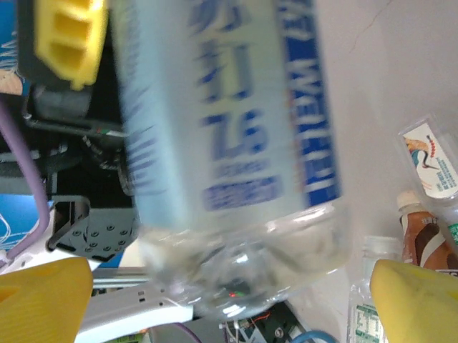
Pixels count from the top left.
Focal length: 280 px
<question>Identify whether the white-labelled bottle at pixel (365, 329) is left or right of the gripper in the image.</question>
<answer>right</answer>
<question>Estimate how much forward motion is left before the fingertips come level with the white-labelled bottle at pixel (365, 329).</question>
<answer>approximately 12.2 centimeters</answer>
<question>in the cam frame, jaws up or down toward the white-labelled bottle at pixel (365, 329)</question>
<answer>down</answer>
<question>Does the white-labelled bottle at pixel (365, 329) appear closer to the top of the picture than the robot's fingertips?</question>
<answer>no</answer>
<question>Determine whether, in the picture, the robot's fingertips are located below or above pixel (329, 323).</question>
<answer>above</answer>
